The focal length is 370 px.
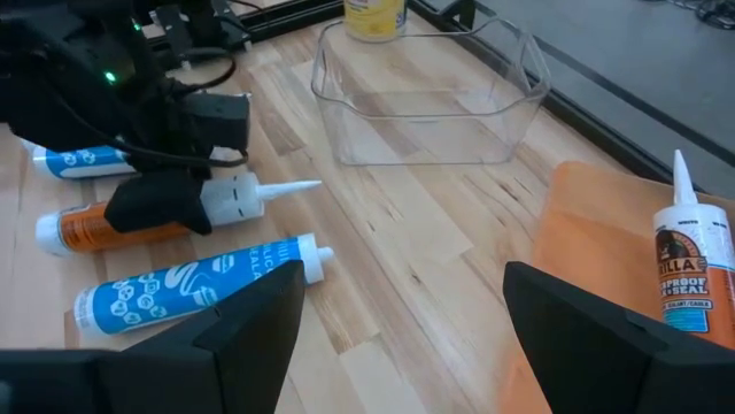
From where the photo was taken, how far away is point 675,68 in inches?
85.46

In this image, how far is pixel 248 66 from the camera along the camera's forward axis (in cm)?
62.2

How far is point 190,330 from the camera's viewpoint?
64 millimetres

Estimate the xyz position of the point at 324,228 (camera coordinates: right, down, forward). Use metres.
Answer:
(-0.050, 0.021, 0.419)

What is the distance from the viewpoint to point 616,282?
364 millimetres

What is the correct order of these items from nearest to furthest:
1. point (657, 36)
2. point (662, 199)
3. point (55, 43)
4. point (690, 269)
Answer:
1. point (55, 43)
2. point (690, 269)
3. point (662, 199)
4. point (657, 36)

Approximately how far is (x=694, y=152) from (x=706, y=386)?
7.440ft

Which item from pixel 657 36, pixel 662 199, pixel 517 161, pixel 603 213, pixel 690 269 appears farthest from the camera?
pixel 657 36

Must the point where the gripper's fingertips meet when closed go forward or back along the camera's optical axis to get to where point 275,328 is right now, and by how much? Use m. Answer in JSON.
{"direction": "back", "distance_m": 0.027}

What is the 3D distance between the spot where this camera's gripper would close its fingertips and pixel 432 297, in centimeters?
27.0

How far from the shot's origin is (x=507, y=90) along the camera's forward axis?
0.553 metres

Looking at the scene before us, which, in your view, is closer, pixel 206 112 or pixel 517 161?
pixel 206 112

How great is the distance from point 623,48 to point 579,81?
49.2cm

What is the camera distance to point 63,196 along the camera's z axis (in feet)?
1.520

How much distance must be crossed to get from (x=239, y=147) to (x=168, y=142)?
2.34 inches

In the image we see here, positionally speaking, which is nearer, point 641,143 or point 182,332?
point 182,332

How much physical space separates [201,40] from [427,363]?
619 mm

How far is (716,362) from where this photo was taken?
51 millimetres

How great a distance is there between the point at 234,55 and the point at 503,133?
478 mm

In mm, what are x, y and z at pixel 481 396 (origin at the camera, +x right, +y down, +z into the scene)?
(95, 157, 311)

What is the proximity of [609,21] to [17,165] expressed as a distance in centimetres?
315.4

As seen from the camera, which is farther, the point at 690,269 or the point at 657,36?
the point at 657,36

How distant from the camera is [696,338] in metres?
0.063

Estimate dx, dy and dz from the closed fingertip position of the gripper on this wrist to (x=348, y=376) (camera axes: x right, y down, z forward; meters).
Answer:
(-0.028, 0.128, 0.216)

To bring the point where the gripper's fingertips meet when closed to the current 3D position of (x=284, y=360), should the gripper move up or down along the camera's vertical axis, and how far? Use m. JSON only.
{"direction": "down", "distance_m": 0.018}

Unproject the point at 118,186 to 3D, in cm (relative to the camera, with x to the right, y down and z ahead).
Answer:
(-20.2, -1.8, 29.8)

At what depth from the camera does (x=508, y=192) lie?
439 millimetres
